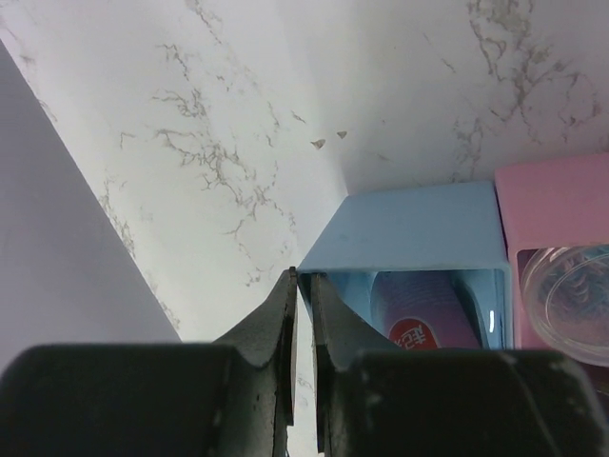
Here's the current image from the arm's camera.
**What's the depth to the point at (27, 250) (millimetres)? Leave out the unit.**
271

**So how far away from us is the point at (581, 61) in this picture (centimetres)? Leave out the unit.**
14.3

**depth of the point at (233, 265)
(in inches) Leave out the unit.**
10.0

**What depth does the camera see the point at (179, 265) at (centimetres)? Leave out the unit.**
27.0

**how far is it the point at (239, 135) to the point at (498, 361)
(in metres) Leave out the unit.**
0.191

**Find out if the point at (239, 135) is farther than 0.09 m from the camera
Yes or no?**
Yes.

